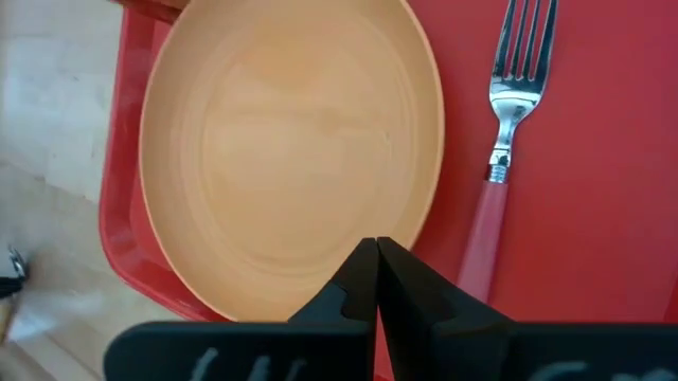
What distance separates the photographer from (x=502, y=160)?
0.599 feet

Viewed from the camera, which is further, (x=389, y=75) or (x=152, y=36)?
(x=152, y=36)

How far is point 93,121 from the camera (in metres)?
0.375

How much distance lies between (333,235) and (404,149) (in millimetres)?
77

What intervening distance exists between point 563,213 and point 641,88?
6.9 centimetres

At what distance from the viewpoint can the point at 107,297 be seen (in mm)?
366

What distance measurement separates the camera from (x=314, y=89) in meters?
0.251

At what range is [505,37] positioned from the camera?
0.609 feet

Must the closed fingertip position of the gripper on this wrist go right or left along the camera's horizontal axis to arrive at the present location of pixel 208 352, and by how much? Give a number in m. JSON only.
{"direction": "left", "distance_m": 0.024}

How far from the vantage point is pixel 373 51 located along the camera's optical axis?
218mm

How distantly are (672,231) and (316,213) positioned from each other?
19.3 centimetres

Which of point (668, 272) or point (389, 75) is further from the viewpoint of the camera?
point (389, 75)

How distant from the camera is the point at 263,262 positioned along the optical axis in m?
0.263

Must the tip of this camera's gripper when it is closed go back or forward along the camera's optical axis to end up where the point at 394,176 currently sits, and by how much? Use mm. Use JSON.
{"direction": "forward", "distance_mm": 95}

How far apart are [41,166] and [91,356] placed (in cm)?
24.4

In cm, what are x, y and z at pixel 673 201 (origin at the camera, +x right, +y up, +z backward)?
(15.4, -0.4, -15.6)

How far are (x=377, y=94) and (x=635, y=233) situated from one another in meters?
0.155

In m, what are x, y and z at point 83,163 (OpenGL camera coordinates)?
(-0.294, 0.033, -0.386)

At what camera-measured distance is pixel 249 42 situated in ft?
0.905

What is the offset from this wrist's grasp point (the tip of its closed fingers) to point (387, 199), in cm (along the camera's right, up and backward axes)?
(1.8, 1.4, -9.7)

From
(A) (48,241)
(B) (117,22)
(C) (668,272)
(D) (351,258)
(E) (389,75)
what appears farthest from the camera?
(A) (48,241)

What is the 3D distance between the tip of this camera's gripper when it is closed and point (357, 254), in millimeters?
21

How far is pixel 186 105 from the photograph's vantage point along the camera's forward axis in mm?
296

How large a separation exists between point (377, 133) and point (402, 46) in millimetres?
54

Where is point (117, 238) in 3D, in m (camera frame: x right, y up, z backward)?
(-0.218, -0.045, -0.330)

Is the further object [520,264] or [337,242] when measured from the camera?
[337,242]

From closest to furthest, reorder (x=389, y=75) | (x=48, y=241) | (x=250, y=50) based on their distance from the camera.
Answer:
1. (x=389, y=75)
2. (x=250, y=50)
3. (x=48, y=241)
